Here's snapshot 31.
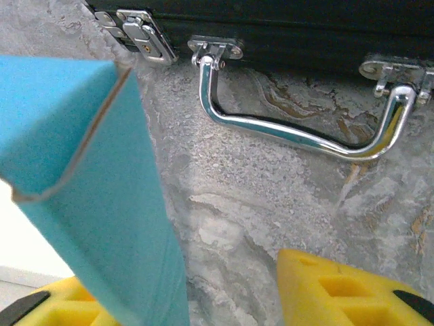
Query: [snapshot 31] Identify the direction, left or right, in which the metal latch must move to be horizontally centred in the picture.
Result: right
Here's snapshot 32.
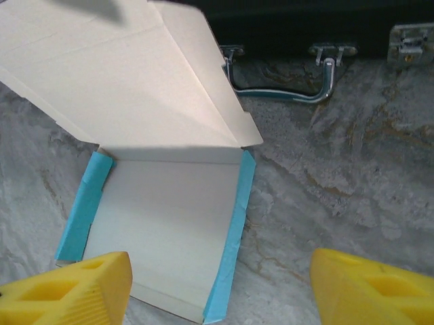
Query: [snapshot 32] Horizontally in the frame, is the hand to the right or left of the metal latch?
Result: left
